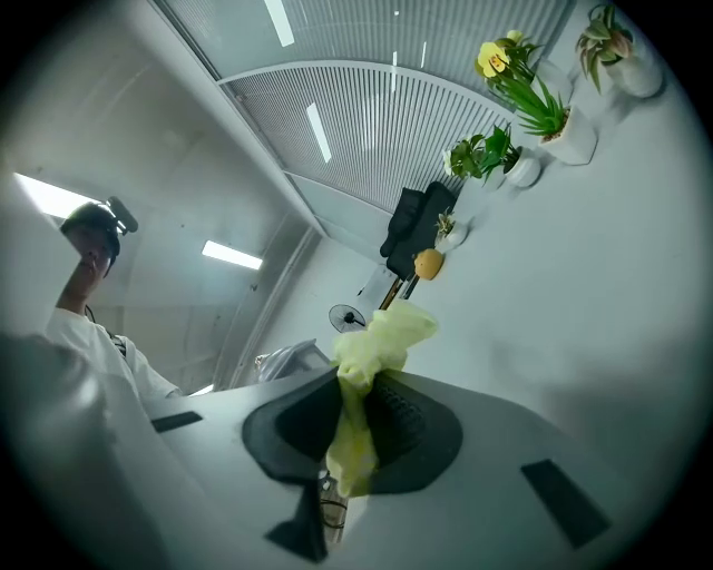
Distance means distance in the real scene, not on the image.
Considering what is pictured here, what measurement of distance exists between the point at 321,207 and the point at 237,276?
2.175 metres

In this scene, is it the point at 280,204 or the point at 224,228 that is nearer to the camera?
the point at 224,228

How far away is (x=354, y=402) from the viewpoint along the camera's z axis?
9.2 cm

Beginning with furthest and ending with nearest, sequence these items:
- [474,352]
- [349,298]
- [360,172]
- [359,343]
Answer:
[349,298], [360,172], [474,352], [359,343]

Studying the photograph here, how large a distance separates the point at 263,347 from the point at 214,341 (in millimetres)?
1230

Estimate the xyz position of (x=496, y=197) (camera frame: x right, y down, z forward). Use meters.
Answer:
(0.320, -0.192, 0.286)

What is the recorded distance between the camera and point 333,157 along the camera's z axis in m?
1.094

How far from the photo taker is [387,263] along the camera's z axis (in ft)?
6.070

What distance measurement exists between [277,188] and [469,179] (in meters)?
2.647

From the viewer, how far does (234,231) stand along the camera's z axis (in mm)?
2383

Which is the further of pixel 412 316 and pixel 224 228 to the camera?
pixel 224 228

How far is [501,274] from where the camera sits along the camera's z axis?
183 mm

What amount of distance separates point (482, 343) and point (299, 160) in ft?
6.069

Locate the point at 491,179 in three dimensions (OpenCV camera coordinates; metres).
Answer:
(0.302, -0.226, 0.271)

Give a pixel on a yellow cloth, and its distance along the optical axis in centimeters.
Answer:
[373,346], 10.1 centimeters

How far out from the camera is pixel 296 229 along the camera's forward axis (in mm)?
3613

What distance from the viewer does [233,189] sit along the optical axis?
1.957 metres

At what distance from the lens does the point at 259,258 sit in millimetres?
2871
